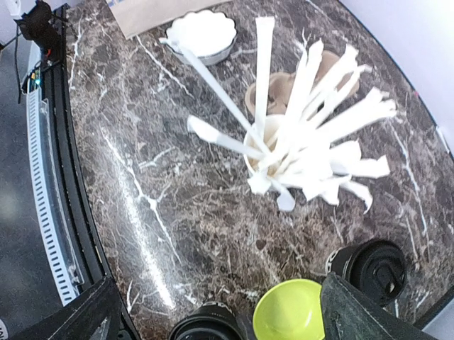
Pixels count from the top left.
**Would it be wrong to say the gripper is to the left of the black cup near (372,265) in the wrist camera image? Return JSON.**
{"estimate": "no"}

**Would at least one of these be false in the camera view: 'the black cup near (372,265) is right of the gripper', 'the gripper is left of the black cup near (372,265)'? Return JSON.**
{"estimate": "no"}

